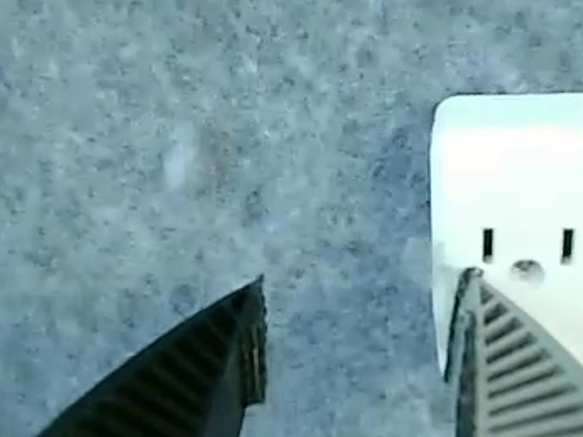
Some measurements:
Prompt: Between the spot at pixel (580, 54) and the spot at pixel (14, 372), which is at greater depth?
Response: The spot at pixel (14, 372)

Prompt: Between the spot at pixel (259, 427) and the white outlet socket at (531, 210), which is at greater depth?
Response: The spot at pixel (259, 427)

Prompt: Between the spot at pixel (575, 81) and the spot at pixel (159, 279), which is at greater depth?
Response: The spot at pixel (159, 279)

Prompt: distance from camera to the spot at pixel (65, 56) (millimeters)? Write numbers in words.
Response: One hundred thirty-seven millimetres

Prompt: What's the distance from my viewpoint to the spot at pixel (223, 341) (millimeters)? Write numbers in words.
Response: One hundred seventeen millimetres

